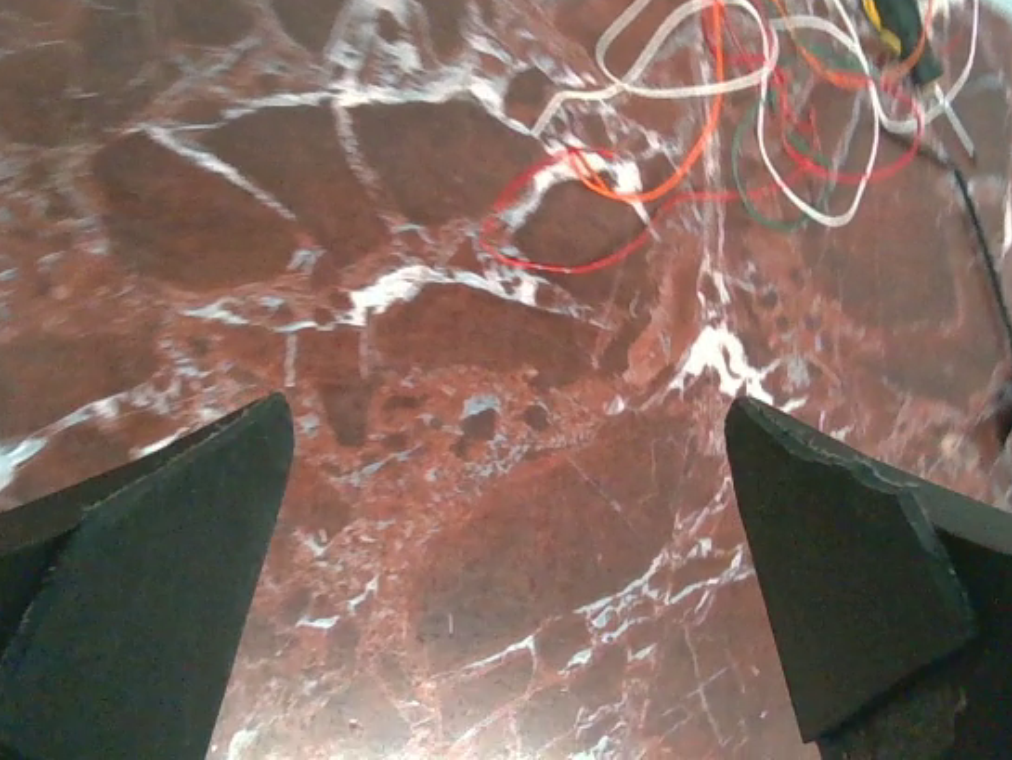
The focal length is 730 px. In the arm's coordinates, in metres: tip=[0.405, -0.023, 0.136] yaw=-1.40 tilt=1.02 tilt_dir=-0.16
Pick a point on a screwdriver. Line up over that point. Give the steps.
Screwdriver: at (890, 2)
Where the gripper would land: (319, 384)
Offset right in the picture: about 0.321 m
Offset up in the picture: about 0.217 m
Picture right, in the arm's axes = (cos(yaw), sin(yaw)) = (cos(-1.40), sin(-1.40)) = (0.170, -0.985)
Picture up, in the arm's axes = (-sin(yaw), cos(yaw)) = (0.985, 0.170)
Move = offset right * picture right + offset up * picture up = 0.321 * (0.170, -0.985) + 0.217 * (0.985, 0.170) = (0.268, -0.279) m
New position = tip + move = (0.405, -0.023) + (0.268, -0.279) = (0.673, -0.302) m
Length of the move = sqrt(0.268^2 + (-0.279)^2) = 0.387 m
Lined up already (within 0.02 m)? 0.387 >= 0.02, so no
